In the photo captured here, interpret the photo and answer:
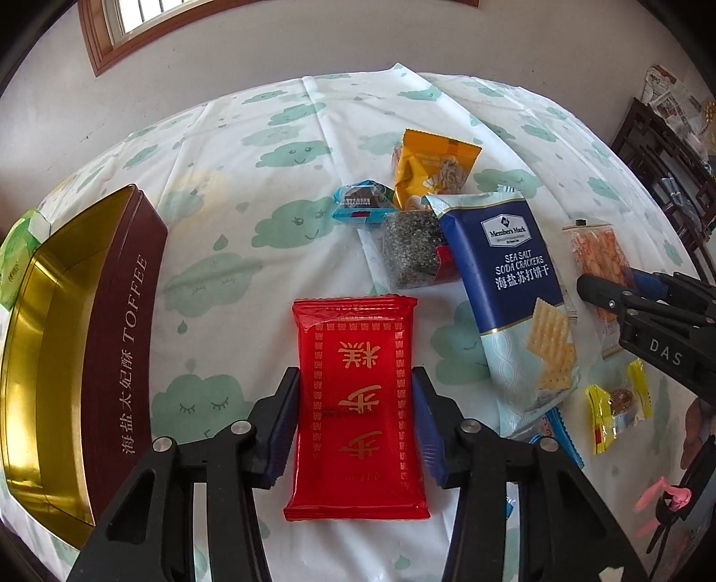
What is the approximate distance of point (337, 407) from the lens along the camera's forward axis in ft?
0.363

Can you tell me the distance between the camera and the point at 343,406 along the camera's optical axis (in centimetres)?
11.1

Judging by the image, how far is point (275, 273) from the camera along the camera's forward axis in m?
0.157

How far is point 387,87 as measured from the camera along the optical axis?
31.1 centimetres

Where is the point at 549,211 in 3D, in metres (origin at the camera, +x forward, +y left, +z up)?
(0.184, -0.164, 0.079)

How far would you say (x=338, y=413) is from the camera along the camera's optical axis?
0.110m

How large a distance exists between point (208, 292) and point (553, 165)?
360 millimetres

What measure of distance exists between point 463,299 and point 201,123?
39.6cm

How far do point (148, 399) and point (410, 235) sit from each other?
0.569 ft

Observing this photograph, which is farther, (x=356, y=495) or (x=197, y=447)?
(x=356, y=495)

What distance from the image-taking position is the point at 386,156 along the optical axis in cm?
21.3

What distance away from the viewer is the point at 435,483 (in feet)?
0.338

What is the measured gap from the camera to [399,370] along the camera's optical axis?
0.117m

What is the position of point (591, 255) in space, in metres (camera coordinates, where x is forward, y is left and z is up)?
(0.144, -0.171, 0.035)

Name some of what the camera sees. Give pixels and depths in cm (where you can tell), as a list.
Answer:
- orange pouch [430, 170]: 13.6 cm
- yellow-wrapped candy [620, 403]
- red packet [358, 403]: 11.1 cm
- counter [278, 134]: 23.9 cm
- small blue wrapped sweet [358, 204]: 14.7 cm
- open tin [81, 340]

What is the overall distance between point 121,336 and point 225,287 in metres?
0.071

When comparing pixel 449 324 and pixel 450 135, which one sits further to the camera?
pixel 450 135

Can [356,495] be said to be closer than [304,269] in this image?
Yes
